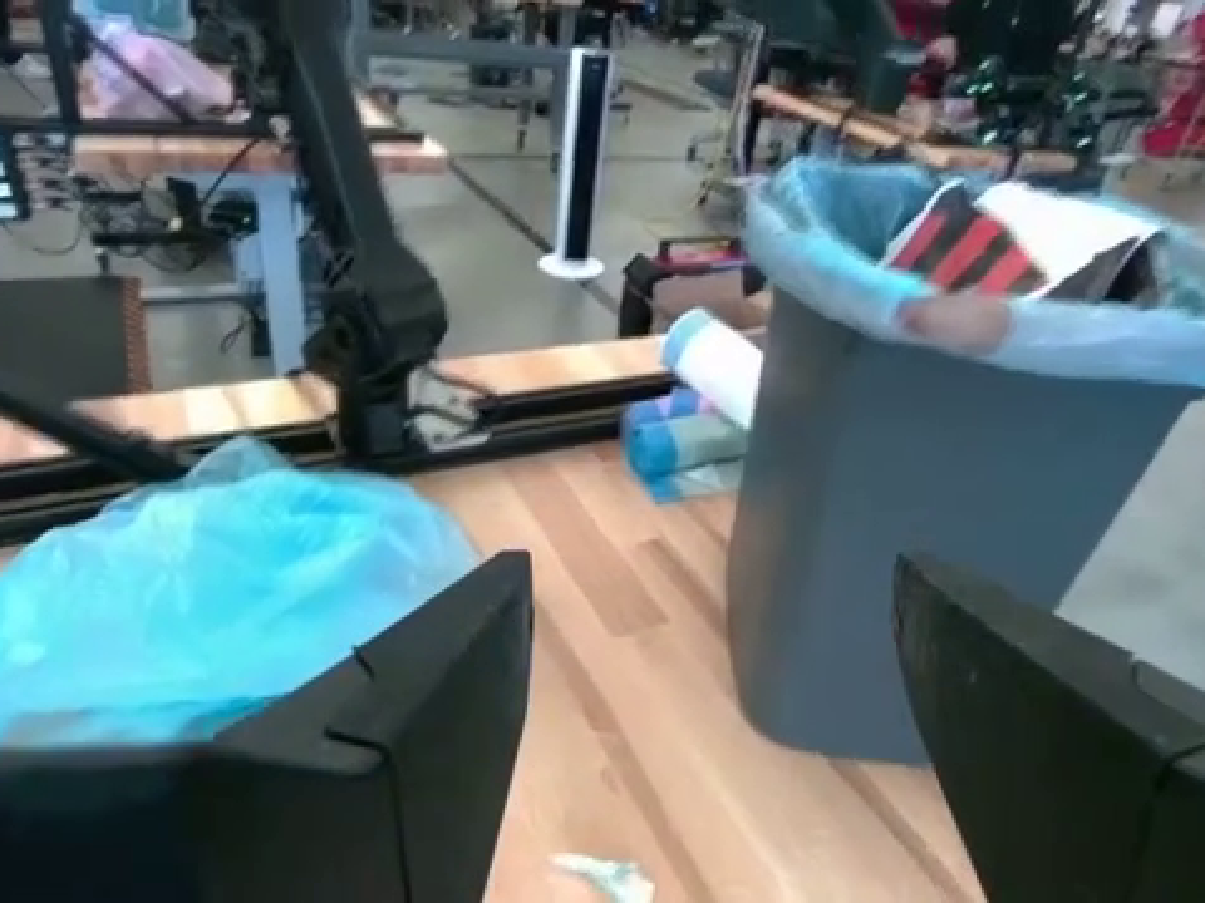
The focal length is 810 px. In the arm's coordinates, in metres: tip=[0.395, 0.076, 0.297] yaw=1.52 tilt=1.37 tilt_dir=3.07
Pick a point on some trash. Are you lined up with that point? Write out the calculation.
Trash: pixel (179, 605)
Where the gripper would land, going straight down: below the picture
Error right in the picture ≈ -0.223 m
Error up in the picture ≈ 0.208 m
Picture right, in the arm's axes = (cos(yaw), sin(yaw)) = (cos(1.52), sin(1.52)) = (0.051, 0.999)
Picture up, in the arm's axes = (-sin(yaw), cos(yaw)) = (-0.999, 0.051)
Move = error right * picture right + error up * picture up = -0.223 * (0.051, 0.999) + 0.208 * (-0.999, 0.051) = (-0.219, -0.212) m
Goal = tip + move = (0.395, 0.076) + (-0.219, -0.212) = (0.176, -0.136) m
Distance to move = sqrt((-0.219)^2 + (-0.212)^2) = 0.305 m
Lined up (within 0.02 m)? 0.305 >= 0.02, so no
